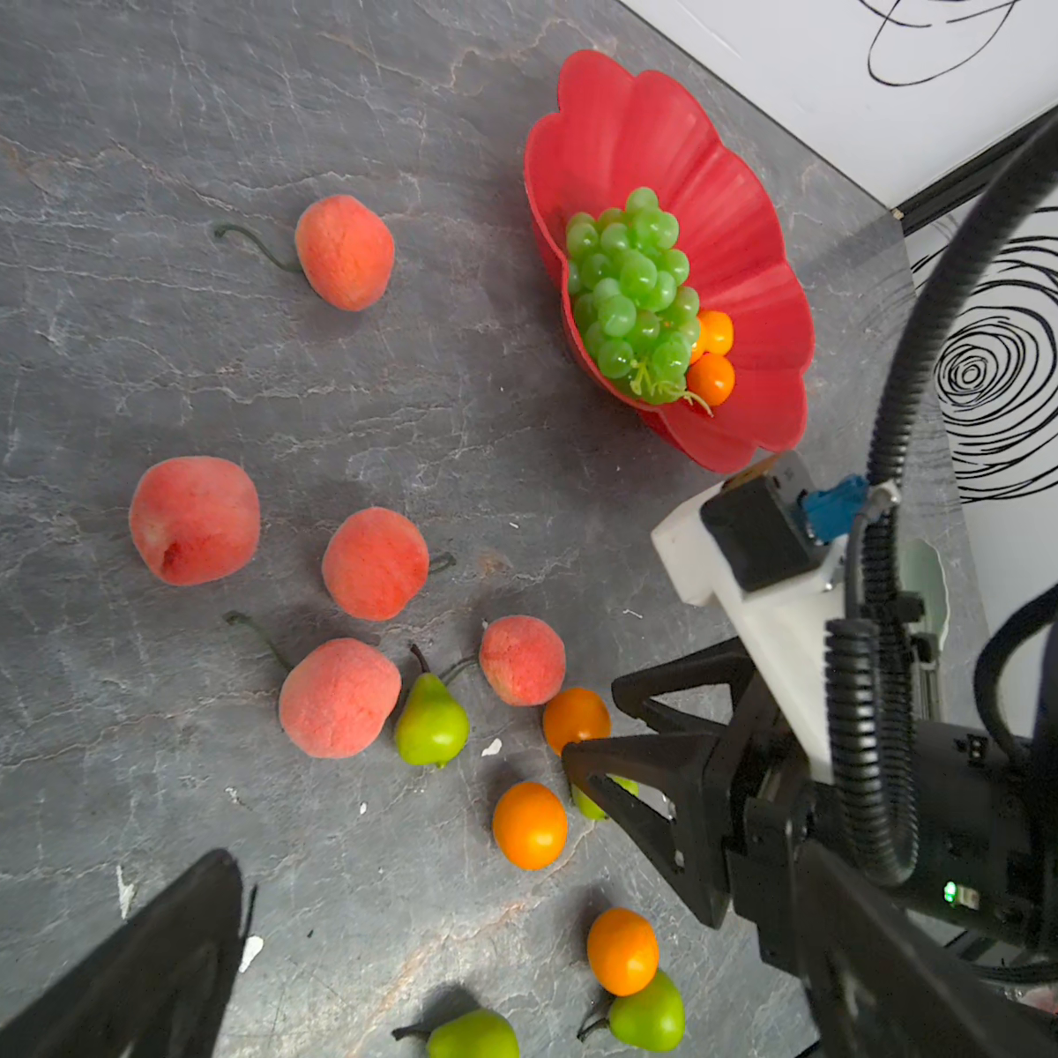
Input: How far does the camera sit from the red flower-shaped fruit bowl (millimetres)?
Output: 391 millimetres
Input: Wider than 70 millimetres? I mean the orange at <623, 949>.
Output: No
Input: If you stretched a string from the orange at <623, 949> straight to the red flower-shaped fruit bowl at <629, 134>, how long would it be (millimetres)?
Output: 442 millimetres
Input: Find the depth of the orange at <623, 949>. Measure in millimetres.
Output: 269 millimetres
